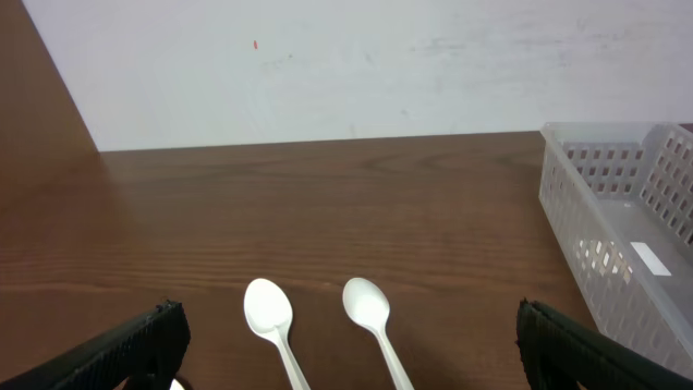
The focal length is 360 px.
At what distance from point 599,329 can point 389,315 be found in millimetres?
159

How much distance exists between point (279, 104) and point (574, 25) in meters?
0.453

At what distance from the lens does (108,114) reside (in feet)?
2.054

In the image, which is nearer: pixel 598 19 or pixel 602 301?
pixel 602 301

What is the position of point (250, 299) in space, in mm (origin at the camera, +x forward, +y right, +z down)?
(308, -84, 91)

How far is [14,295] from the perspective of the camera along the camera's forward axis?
0.351 metres

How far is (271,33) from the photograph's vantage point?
0.533 m

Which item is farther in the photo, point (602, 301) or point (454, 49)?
point (454, 49)

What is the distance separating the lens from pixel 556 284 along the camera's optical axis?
305 millimetres

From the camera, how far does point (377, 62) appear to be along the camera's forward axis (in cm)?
54.3

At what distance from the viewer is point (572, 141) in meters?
0.374

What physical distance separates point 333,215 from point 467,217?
15.4 cm

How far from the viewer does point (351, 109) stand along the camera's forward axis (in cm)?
58.5

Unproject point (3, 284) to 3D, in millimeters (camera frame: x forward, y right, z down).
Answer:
(367, -357, 94)

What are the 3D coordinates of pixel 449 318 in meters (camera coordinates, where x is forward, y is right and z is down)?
(0.286, 0.084, 0.101)

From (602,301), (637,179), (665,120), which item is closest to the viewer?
(602,301)

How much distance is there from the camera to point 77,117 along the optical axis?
62.4 cm

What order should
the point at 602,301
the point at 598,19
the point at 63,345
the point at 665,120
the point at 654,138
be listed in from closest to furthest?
the point at 602,301 → the point at 63,345 → the point at 654,138 → the point at 598,19 → the point at 665,120

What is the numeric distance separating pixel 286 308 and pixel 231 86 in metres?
0.417

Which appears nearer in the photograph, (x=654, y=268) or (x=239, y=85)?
(x=654, y=268)

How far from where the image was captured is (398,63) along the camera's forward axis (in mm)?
542

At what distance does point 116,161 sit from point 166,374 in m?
0.652

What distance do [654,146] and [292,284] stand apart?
1.269 feet
